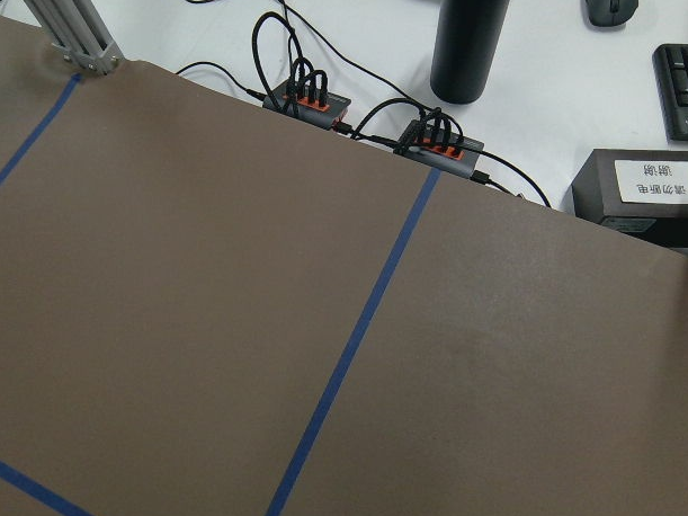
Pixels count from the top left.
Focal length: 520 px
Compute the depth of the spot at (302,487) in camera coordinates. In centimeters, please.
approx. 39.9 centimeters

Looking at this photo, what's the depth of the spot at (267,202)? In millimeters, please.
approx. 498 millimeters

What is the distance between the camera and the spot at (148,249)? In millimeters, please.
approx. 484 millimeters

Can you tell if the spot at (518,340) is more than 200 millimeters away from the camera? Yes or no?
yes

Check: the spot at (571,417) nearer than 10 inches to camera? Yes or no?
no

